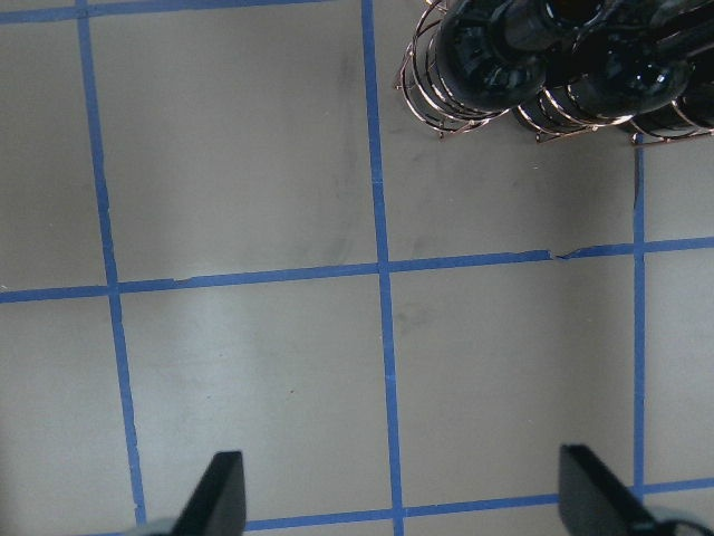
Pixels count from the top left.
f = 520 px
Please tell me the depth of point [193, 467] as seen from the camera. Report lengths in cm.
Depth: 48.5 cm.
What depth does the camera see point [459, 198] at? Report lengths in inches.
I'd estimate 18.3 in.
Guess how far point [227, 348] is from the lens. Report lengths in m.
0.473 m from the camera.
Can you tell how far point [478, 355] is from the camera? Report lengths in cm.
The depth is 48.2 cm.
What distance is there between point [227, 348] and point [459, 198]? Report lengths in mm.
My estimate is 252 mm.
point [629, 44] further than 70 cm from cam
No
